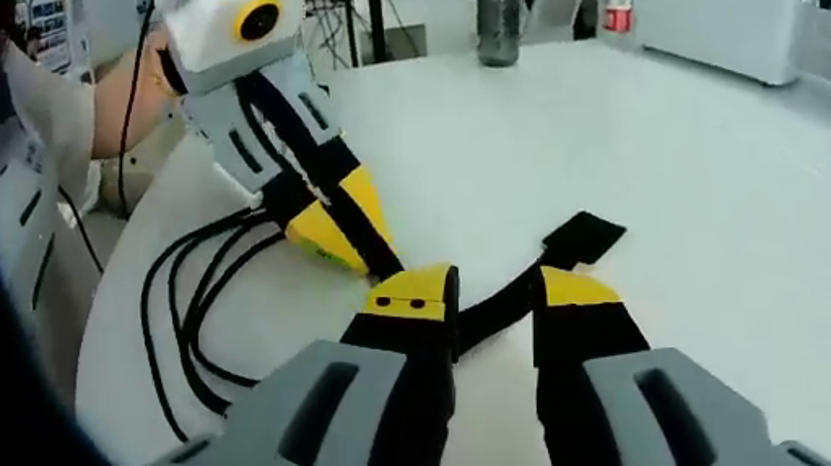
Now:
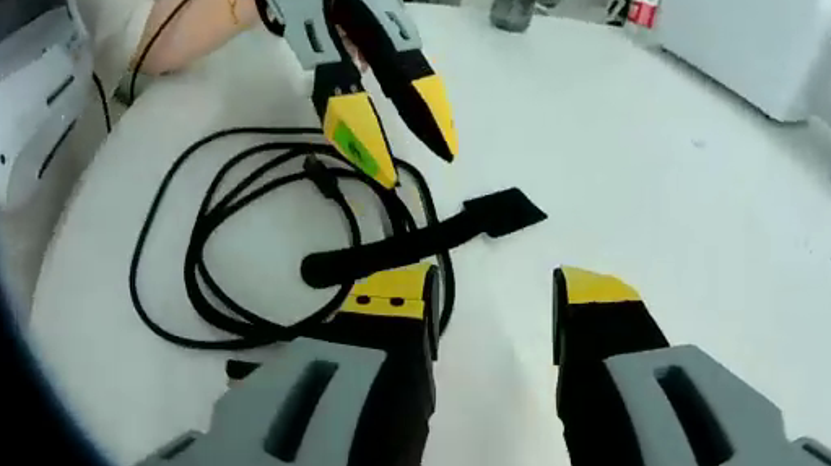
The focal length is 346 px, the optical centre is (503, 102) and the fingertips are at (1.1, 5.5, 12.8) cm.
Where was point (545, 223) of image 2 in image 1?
[625, 236]
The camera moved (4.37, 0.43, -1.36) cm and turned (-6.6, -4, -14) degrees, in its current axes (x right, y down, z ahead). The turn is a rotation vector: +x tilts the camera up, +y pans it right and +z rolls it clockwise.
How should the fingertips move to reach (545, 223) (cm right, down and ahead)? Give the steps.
Same point in image 1: (625, 236)
Lens distortion: too large to triangulate
Estimated depth ≈ 20.5 cm
Right of the camera ≈ 2.6 cm
Down from the camera ≈ 7.5 cm
From the fingertips = (right, down, depth) − fingertips = (2.6, 7.5, 20.5) − (1.1, 5.5, 12.8) = (1.5, 2.0, 7.7) cm
Between the fingers? no
